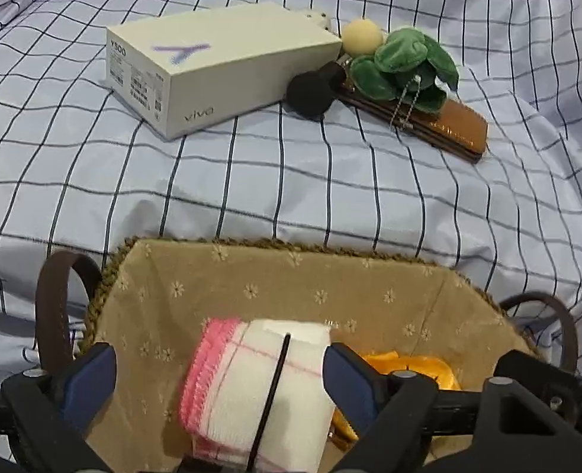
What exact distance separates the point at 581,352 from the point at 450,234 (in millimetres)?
217

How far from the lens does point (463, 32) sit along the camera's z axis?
20.38 inches

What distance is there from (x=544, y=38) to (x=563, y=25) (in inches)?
1.34

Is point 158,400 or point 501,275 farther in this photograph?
point 501,275

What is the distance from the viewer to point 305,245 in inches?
11.10

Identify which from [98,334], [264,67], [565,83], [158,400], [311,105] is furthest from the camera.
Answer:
[565,83]

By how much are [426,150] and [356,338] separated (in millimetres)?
168

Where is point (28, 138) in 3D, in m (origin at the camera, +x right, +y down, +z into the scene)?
(-0.187, -0.073, 0.272)

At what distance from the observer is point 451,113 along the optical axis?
387 millimetres

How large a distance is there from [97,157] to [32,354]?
0.454 feet

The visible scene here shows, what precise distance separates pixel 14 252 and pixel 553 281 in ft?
1.302

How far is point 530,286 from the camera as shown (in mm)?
316

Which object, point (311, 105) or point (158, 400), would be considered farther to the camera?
point (311, 105)

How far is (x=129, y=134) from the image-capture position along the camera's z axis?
28.7 centimetres

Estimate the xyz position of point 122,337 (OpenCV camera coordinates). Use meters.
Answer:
(-0.077, 0.047, 0.191)

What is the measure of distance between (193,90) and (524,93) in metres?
0.427

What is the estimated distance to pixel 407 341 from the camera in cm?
30.7

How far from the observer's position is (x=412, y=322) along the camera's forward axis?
304 millimetres

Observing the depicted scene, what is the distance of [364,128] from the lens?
14.46 inches

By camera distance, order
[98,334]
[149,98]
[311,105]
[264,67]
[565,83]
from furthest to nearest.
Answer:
[565,83], [311,105], [264,67], [149,98], [98,334]

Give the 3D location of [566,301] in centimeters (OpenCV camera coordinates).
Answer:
(24.2, 5.3, 32.6)

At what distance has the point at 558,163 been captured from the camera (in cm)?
39.8

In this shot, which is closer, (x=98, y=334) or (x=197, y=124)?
(x=98, y=334)
